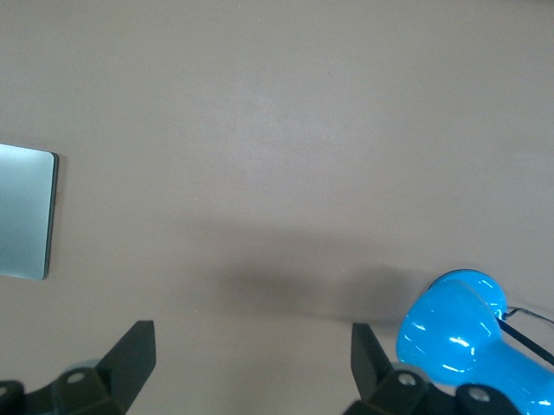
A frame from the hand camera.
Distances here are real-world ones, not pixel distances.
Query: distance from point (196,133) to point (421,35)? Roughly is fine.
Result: 38 centimeters
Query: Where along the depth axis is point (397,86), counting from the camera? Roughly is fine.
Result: 52 centimeters
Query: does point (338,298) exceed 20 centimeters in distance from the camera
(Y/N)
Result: Y
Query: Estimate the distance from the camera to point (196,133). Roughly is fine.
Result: 53 centimeters
